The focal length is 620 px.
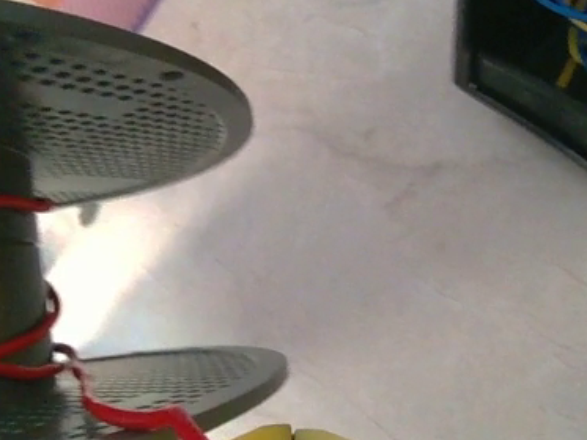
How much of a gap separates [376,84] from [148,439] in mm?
357

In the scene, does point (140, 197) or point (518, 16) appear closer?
point (518, 16)

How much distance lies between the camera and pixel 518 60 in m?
0.34

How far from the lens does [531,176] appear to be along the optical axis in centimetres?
32.8

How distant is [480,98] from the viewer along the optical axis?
330mm

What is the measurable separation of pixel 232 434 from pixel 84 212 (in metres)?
0.34

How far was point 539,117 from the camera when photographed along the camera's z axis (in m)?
0.30

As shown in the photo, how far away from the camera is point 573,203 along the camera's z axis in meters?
0.31

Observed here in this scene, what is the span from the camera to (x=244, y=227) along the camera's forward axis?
46.9 centimetres

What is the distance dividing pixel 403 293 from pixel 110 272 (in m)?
0.32

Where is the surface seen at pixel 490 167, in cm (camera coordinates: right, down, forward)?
(11.0, -2.9, 34.6)

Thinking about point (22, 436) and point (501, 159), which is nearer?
point (22, 436)

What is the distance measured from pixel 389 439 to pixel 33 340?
0.23m

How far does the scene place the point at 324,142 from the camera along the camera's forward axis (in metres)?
0.44

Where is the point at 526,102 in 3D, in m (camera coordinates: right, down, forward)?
(0.114, -0.057, 0.303)

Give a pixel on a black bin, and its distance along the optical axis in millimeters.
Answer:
(546, 117), 294 millimeters

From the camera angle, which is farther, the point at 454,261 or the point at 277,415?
the point at 277,415

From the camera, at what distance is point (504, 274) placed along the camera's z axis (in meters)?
0.32
